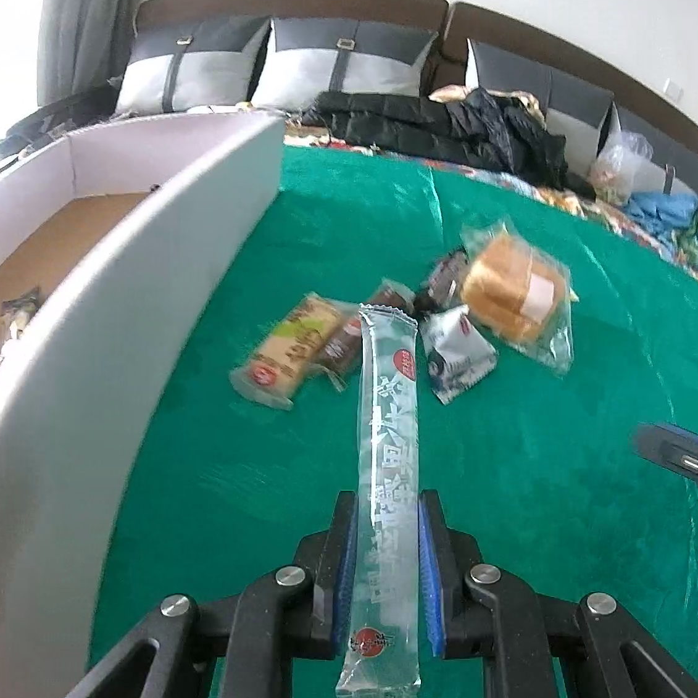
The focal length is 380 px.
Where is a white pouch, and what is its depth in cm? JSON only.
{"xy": [458, 351], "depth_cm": 23.3}
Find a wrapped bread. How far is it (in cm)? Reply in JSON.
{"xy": [517, 289], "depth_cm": 26.0}
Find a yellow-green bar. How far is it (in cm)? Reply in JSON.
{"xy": [289, 351], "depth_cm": 21.8}
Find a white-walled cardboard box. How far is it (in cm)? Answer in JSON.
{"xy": [91, 326], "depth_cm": 11.6}
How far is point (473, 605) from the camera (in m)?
0.072
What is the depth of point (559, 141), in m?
0.760
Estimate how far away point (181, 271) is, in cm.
19.3
